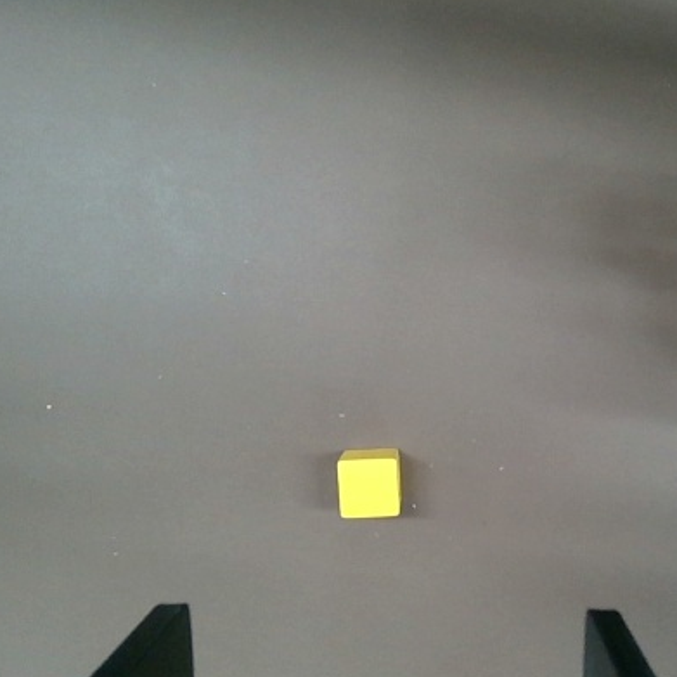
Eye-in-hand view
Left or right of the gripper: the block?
left
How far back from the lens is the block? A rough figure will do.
roughly 0.56 meters
